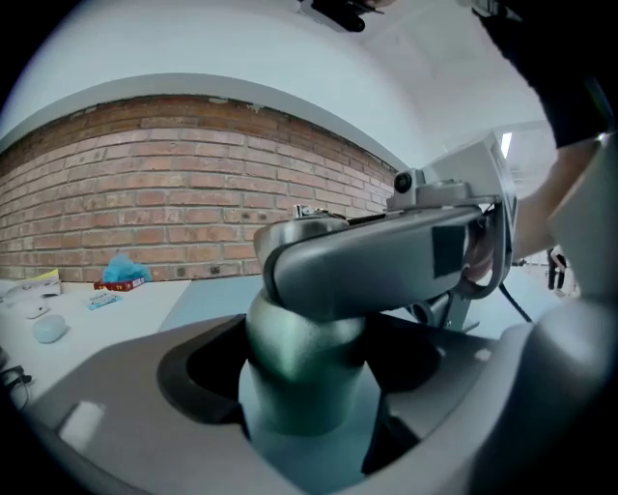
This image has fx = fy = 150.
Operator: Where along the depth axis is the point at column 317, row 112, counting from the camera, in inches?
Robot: Approx. 18.7 inches.
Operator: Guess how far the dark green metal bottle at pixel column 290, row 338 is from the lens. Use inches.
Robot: Approx. 3.1 inches.
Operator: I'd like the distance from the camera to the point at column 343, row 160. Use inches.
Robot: Approx. 27.1 inches.
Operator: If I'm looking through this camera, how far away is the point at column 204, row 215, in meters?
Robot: Approx. 0.399 meters.
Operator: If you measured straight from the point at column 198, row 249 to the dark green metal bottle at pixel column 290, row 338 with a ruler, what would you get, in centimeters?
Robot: Approx. 45.8 centimeters.
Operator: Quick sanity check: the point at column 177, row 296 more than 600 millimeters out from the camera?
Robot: No.
